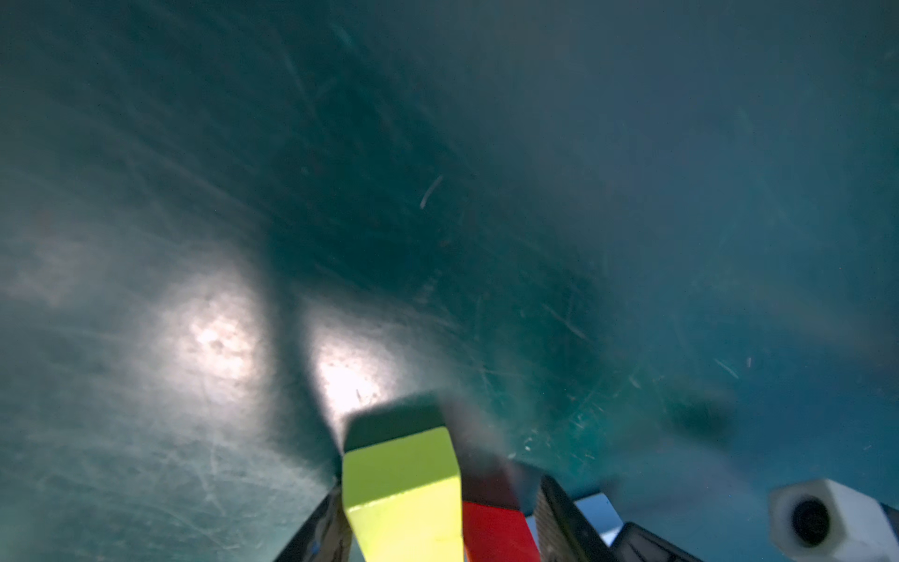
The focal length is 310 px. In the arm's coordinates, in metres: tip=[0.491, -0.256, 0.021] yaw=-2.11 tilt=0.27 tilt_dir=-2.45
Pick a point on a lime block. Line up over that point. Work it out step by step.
Lime block: at (403, 486)
Where the gripper would land: (446, 470)
Gap right in the image ≈ -0.013 m
Gap up in the image ≈ 0.013 m, after correcting for the viewing angle (in raw pixels, the point is below the landing spot)
Image right, in the arm's axes = (cos(yaw), sin(yaw)) = (cos(-2.11), sin(-2.11)) = (-0.513, -0.858)
Image up, in the arm's axes = (-sin(yaw), cos(yaw)) = (0.858, -0.513)
Move = gap right × image right + gap up × image up = -0.013 × (-0.513, -0.858) + 0.013 × (0.858, -0.513) = (0.018, 0.004) m
Goal = tip + move = (0.491, -0.256) + (0.018, 0.004) = (0.509, -0.252) m
Distance to move = √(0.018² + 0.004²) = 0.018 m
Lined up before the move (within 0.02 m)? 0.018 < 0.02, so yes
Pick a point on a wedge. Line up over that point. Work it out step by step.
Wedge: at (494, 530)
Where the gripper would land: (446, 470)
Gap right in the image ≈ 0.017 m
Gap up in the image ≈ -0.039 m
Image right, in the arm's axes = (cos(yaw), sin(yaw)) = (cos(-2.11), sin(-2.11)) = (-0.513, -0.858)
Image up, in the arm's axes = (-sin(yaw), cos(yaw)) = (0.858, -0.513)
Move = gap right × image right + gap up × image up = 0.017 × (-0.513, -0.858) + (-0.039) × (0.858, -0.513) = (-0.042, 0.005) m
Goal = tip + move = (0.491, -0.256) + (-0.042, 0.005) = (0.449, -0.251) m
Distance to move = √((-0.042)² + 0.005²) = 0.042 m
Lined up before the move (within 0.02 m)? 0.042 ≥ 0.02, so no
